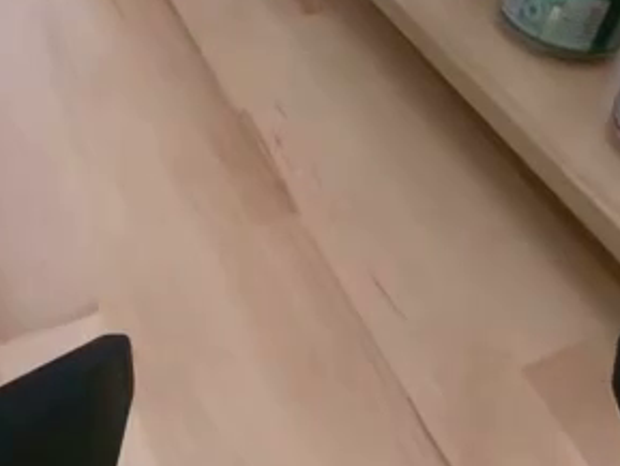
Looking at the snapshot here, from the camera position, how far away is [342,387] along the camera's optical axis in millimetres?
253

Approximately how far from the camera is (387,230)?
0.306m

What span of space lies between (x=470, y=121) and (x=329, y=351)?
0.526 ft

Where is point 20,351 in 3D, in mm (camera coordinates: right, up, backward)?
(-105, -43, -252)

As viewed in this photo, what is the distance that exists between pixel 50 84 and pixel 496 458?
0.271m

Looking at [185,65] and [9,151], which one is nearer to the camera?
[9,151]

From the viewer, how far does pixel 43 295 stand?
0.881 ft

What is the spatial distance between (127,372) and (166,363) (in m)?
0.153

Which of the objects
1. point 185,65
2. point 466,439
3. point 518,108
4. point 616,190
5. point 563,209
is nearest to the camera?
point 466,439

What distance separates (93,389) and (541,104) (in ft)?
0.843

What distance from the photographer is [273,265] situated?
28.8 cm

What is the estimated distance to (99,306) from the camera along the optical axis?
10.51 inches

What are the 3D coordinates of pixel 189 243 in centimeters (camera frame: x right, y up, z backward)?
(-5.0, -0.5, -29.2)

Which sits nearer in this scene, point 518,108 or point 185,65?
point 518,108

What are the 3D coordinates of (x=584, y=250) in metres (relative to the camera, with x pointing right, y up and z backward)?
(0.123, -0.008, -0.308)

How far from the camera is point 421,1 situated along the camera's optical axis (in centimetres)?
34.7

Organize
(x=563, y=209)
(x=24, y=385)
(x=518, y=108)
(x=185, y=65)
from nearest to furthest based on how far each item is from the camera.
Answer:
1. (x=24, y=385)
2. (x=518, y=108)
3. (x=563, y=209)
4. (x=185, y=65)

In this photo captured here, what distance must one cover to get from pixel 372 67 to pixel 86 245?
0.186 meters

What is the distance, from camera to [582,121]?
0.294m

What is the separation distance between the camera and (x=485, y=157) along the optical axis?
0.342 m

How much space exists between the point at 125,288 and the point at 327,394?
89 millimetres

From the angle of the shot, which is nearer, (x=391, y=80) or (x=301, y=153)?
(x=301, y=153)

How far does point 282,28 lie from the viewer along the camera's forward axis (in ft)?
1.311
